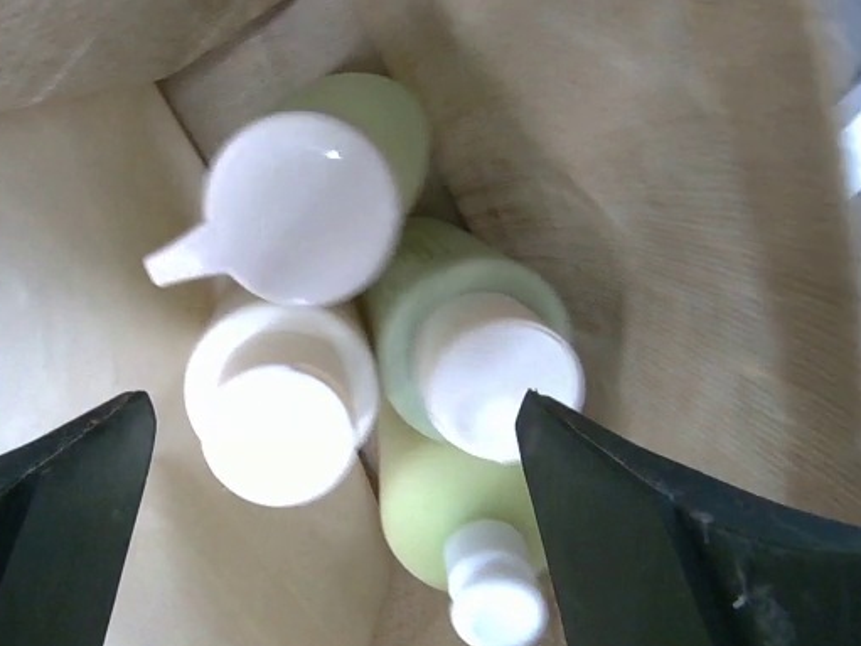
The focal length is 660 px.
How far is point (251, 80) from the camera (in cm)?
32.6
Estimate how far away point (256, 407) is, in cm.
19.9
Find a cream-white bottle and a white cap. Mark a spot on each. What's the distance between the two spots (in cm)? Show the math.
Cream-white bottle: at (278, 378), depth ~ 19.7 cm
White cap: at (484, 349), depth ~ 20.0 cm
Offset across the image ~ 6.2 cm
Depth offset = 20.0 - 19.7 = 0.3 cm
Total distance = sqrt(offset across the image**2 + depth offset**2) = sqrt(6.2**2 + 0.3**2) = 6.2 cm
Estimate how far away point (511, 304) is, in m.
0.21
